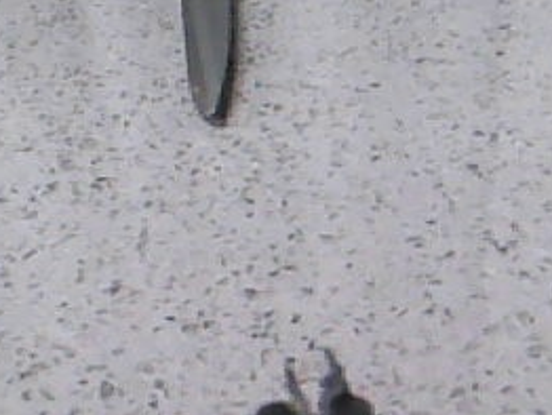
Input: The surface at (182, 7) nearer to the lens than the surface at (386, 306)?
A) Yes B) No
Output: B
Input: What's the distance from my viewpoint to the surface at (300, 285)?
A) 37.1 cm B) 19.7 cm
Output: B
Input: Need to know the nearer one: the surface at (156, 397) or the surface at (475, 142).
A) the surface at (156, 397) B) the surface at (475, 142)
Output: A
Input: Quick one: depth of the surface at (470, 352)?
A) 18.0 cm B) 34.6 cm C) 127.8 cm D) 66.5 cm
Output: A
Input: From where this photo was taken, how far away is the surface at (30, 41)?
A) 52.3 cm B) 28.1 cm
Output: B
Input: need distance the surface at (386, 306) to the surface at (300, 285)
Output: 1.7 cm
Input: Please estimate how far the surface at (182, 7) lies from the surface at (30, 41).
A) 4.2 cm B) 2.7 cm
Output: A
